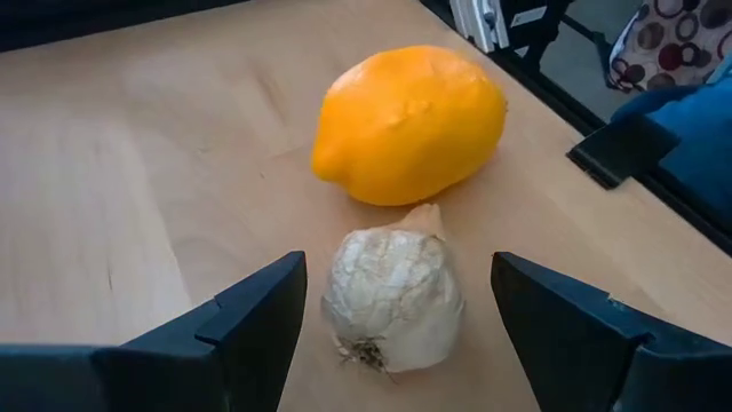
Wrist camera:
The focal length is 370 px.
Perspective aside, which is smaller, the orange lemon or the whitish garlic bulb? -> the whitish garlic bulb
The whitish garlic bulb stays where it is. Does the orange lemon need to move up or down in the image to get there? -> down
